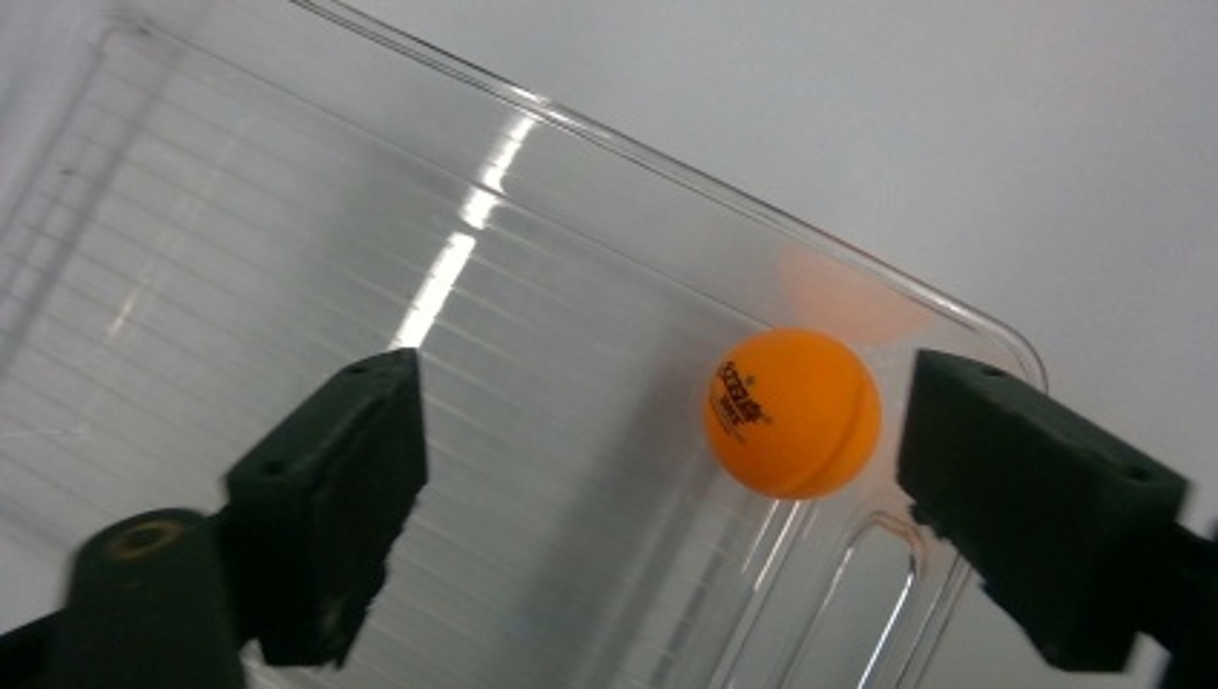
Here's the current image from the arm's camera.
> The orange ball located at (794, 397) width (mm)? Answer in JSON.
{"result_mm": 38}
